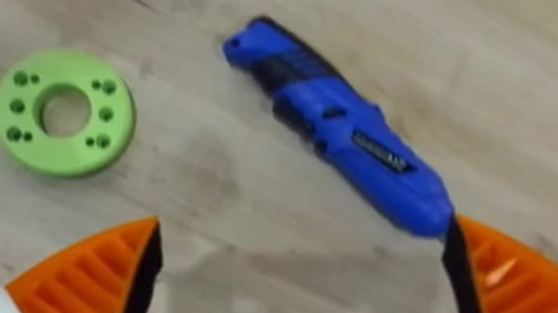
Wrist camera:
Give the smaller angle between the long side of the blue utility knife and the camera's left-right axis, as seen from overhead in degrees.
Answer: About 44°
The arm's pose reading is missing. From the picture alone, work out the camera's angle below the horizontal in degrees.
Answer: About 78°
